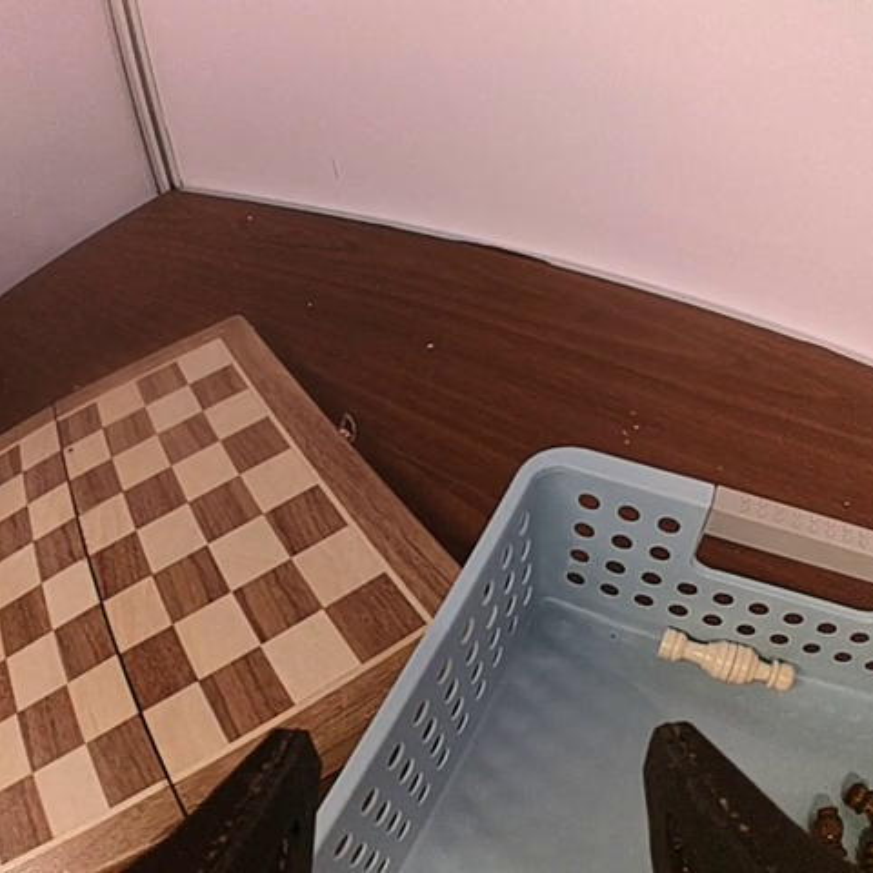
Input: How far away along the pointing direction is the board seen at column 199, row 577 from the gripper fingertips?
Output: About 13.8 centimeters.
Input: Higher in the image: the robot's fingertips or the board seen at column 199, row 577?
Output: The board seen at column 199, row 577.
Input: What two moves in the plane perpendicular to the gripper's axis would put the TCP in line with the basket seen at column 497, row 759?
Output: 0.7 centimeters right / 11.1 centimeters down.
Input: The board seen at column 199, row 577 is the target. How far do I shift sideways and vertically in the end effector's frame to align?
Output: 12.2 centimeters left / 7.1 centimeters down.
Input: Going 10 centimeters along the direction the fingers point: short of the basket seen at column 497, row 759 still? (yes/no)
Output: No.
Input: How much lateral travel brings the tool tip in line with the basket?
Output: 0.7 centimeters right.
